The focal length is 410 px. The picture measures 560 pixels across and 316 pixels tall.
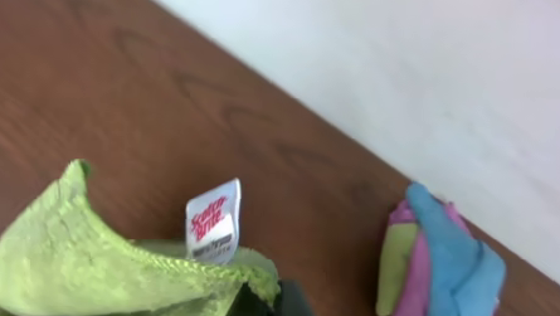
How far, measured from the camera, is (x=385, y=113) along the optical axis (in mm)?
685

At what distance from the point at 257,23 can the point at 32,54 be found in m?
0.34

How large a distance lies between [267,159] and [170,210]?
0.569 ft

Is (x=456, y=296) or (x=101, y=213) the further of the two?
(x=456, y=296)

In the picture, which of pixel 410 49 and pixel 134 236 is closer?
pixel 134 236

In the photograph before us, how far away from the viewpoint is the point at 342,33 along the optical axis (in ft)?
2.01

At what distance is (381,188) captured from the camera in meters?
0.70

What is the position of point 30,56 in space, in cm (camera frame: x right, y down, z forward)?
(-34.9, -14.3, 55.9)

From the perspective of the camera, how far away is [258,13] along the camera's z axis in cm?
64.8

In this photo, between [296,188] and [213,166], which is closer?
[213,166]

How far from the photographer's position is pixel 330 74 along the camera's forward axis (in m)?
0.67

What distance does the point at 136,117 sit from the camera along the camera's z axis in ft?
1.91

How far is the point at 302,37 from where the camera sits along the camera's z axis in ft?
2.12

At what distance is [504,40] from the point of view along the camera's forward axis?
531 millimetres

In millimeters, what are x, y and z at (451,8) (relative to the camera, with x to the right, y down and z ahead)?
(219, -192, 529)

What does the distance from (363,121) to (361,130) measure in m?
0.02

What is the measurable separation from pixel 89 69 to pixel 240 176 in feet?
0.88

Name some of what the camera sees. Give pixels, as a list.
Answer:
- green cloth (84,280)
